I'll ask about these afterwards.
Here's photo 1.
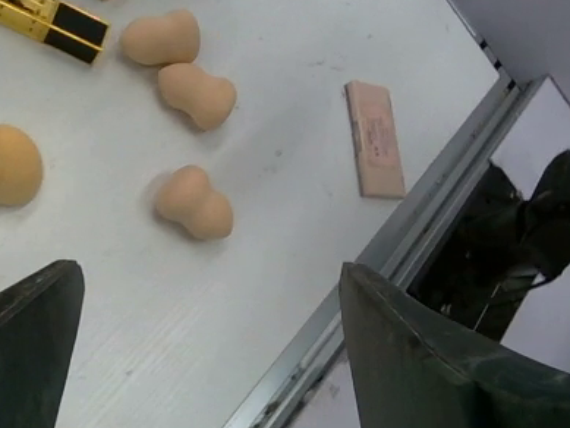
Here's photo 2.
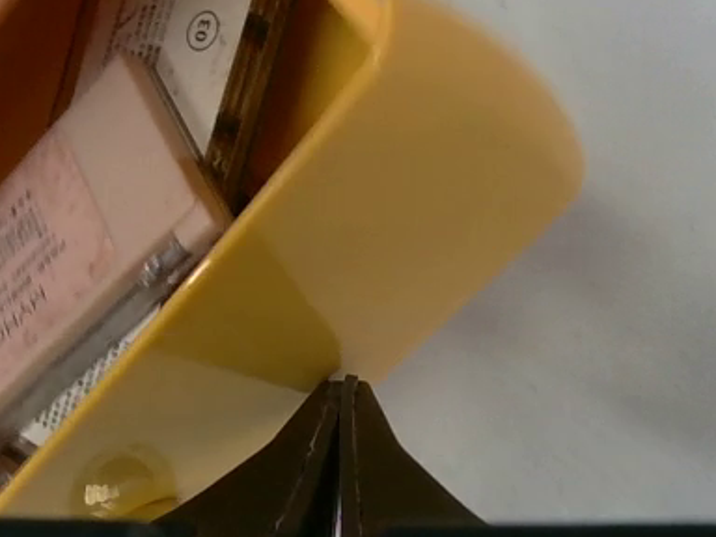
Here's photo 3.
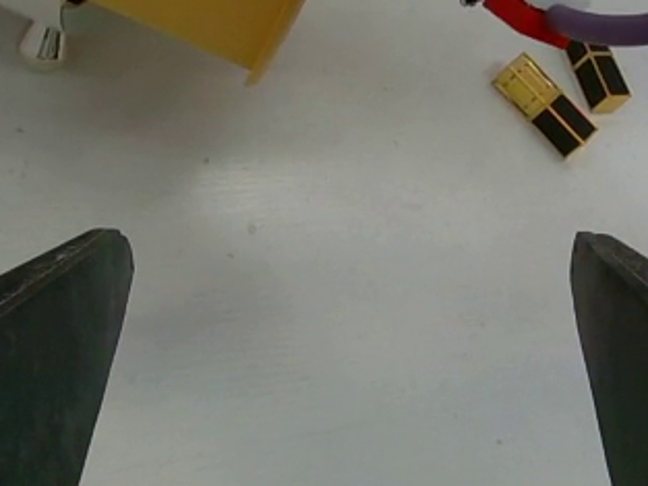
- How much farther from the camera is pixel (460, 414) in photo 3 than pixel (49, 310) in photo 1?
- 32.1 cm
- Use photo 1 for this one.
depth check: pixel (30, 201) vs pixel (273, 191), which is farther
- pixel (273, 191)
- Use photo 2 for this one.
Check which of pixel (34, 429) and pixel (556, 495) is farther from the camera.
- pixel (556, 495)
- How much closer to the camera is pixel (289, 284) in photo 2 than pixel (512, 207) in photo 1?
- 37.4 cm
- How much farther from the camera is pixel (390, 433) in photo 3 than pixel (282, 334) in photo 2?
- 28.2 cm
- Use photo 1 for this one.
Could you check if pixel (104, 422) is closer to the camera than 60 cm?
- yes
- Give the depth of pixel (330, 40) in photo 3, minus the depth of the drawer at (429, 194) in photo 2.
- 37.4 cm
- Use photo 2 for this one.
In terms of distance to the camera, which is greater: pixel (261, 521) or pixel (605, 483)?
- pixel (605, 483)
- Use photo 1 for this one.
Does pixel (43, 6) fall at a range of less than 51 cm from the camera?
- yes
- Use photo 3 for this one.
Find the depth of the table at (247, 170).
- about 45.1 cm
